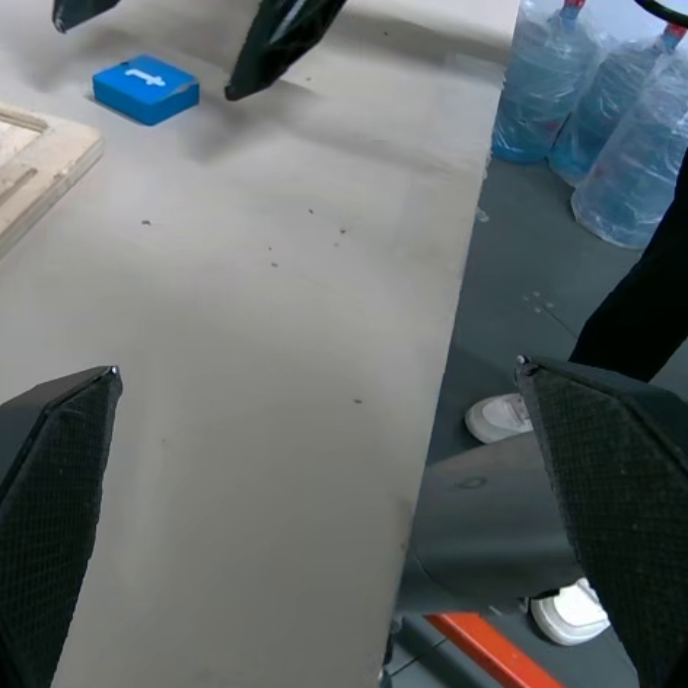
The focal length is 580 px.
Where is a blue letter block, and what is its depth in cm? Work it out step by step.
Pixel: (145, 88)
Endpoints: (107, 69), (185, 108)
Apparent size = √((185 − 107)² + (108 − 69)²) = 87 px
Physical size ≈ 3.4 cm
Depth = focal length × physical size / apparent size = 580 × 3.4 / 87 = 22.7 cm
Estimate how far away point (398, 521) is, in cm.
12.6
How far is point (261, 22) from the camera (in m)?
0.18
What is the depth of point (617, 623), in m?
0.07
